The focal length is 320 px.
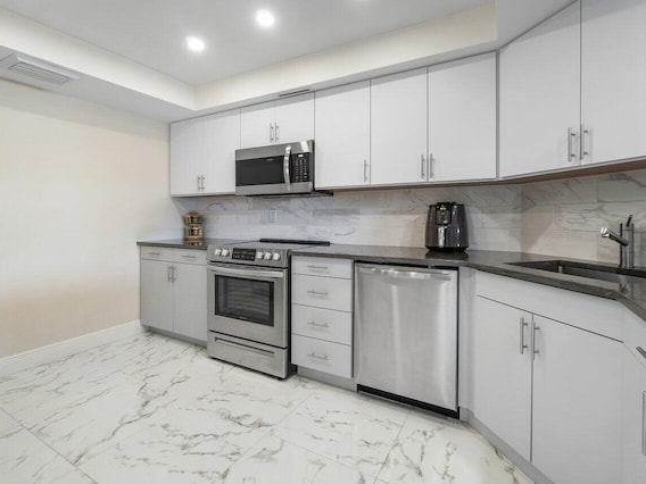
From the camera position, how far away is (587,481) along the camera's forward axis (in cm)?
118

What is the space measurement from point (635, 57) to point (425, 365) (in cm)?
180

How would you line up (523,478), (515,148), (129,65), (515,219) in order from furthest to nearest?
(129,65)
(515,219)
(515,148)
(523,478)

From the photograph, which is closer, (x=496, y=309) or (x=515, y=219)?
(x=496, y=309)

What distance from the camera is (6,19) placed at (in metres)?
2.10

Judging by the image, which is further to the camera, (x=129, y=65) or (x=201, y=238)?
(x=201, y=238)

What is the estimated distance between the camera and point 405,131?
7.62 feet

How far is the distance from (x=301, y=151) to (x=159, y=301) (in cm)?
208

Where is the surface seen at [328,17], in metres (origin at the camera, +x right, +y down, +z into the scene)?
(0.04, -1.47, 2.11)

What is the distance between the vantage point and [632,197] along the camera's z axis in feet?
5.47

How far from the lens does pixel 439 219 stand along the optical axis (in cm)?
229

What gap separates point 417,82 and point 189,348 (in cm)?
301

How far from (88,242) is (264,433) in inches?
96.4

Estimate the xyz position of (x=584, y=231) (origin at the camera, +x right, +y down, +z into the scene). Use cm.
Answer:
(158, -7, 189)

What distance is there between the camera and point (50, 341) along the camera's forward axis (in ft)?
9.22

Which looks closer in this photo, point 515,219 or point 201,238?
point 515,219

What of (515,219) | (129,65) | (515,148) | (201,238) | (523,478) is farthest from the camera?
(201,238)

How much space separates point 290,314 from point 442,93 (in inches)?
75.7

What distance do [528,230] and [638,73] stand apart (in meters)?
1.11

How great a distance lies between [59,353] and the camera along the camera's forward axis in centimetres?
284

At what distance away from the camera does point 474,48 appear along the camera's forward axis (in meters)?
1.98

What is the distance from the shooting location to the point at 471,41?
6.47 feet

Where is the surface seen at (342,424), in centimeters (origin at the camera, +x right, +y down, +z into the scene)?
(12, 107, 189)
